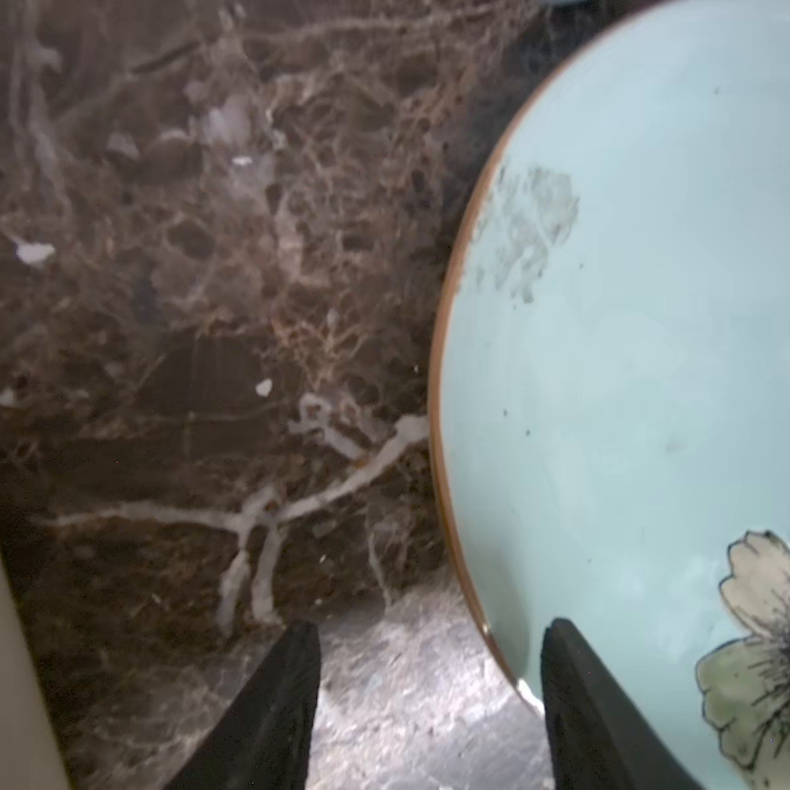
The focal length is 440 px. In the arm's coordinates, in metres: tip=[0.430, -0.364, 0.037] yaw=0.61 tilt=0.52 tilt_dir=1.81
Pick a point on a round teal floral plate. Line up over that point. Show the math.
Round teal floral plate: at (748, 366)
Where the gripper would land: (407, 601)
Offset right in the image: about 0.100 m
Offset up in the image: about 0.059 m
Image right, in the arm's axes = (cos(yaw), sin(yaw)) = (cos(0.61), sin(0.61)) = (0.820, 0.573)
Image up, in the arm's axes = (-sin(yaw), cos(yaw)) = (-0.573, 0.820)
Move = offset right * image right + offset up * image up = 0.100 * (0.820, 0.573) + 0.059 * (-0.573, 0.820) = (0.048, 0.106) m
Target = tip + move = (0.430, -0.364) + (0.048, 0.106) = (0.478, -0.258) m
Length of the move = sqrt(0.048^2 + 0.106^2) = 0.116 m
Lined up before the move (within 0.02 m)? 0.116 >= 0.02, so no
